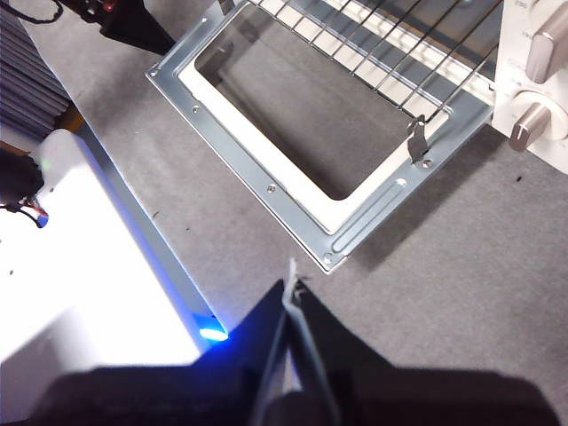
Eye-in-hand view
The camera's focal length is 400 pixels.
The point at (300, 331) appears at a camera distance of 99 mm.
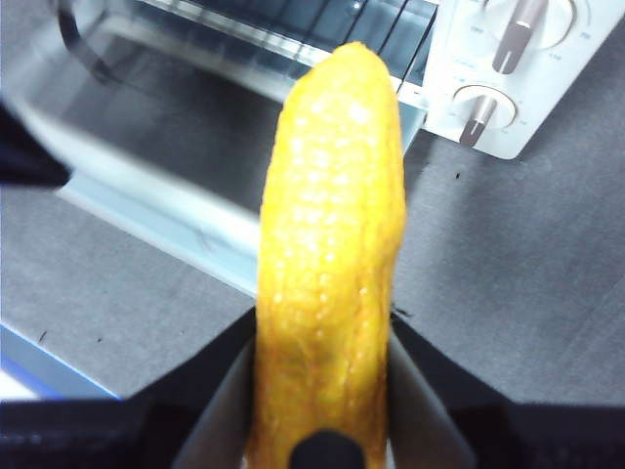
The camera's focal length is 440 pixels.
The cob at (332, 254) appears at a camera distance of 92 mm.
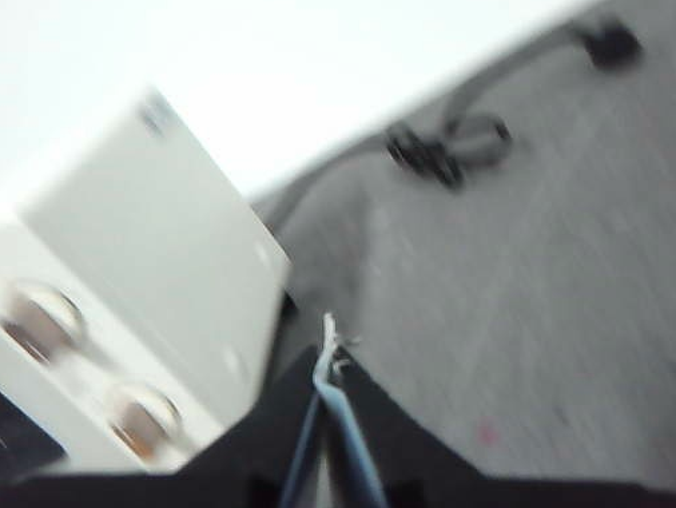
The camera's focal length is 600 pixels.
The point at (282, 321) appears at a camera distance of 500 mm.
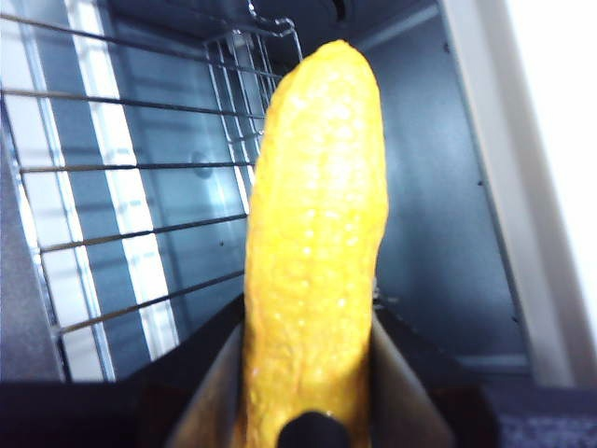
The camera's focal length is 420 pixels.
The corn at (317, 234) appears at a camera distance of 96 mm.
